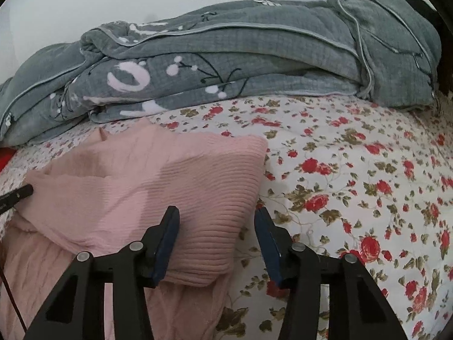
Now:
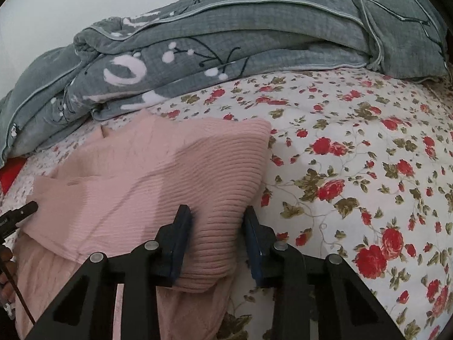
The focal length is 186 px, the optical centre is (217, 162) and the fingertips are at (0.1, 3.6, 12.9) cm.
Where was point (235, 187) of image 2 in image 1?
[234, 197]
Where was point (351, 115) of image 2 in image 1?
[338, 139]
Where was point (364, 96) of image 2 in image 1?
[351, 123]
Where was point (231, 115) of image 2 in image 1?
[228, 132]
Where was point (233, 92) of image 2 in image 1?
[231, 111]
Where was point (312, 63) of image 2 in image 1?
[306, 89]
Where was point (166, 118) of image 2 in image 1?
[166, 128]
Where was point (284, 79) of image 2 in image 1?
[279, 103]
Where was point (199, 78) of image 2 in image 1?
[199, 93]
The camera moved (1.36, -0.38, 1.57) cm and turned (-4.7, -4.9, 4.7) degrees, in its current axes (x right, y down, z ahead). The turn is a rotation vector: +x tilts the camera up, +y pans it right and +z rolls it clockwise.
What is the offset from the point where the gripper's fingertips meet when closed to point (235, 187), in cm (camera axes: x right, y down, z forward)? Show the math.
Match in image 1: (234, 197)
Lens distortion: small
Corrected for the turn = (234, 197) rotated by (4.7, 4.9, -4.7) degrees = (252, 180)
Disparity in x = 252 - 235 = 17 px
Pixels from centre = 252 - 217 = 35 px
Depth = (focal length * move right - pixels from centre * move ahead) / disparity = (186 * 1.36 - 35 * 1.57) / 17 = (252.96 - 54.95) / 17 = 198.01 / 17 = 11.6 cm
Right of the camera = (x - centre x) * depth / focal length = (235 - 217) * 11.6 / 186 = 1.1 cm
Down from the camera = (y - centre y) * depth / focal length = (187 - 162) * 11.6 / 186 = 1.6 cm
Offset = (right, down, depth) - fingertips = (1.1, 1.6, 11.6) - (0.1, 3.6, 12.9) = (1.0, -2.0, -1.3) cm
Would the fingertips close on that exact spot? no
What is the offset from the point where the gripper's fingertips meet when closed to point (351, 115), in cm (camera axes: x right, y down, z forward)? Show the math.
Match in image 1: (338, 139)
Lens distortion: too large to triangulate
Depth by eye: about 15.0 cm
Right of the camera: about 13.9 cm
Down from the camera: about -4.9 cm
Offset = (right, down, depth) - fingertips = (13.9, -4.9, 15.0) - (0.1, 3.6, 12.9) = (13.8, -8.5, 2.1) cm
Would the fingertips close on that exact spot? no
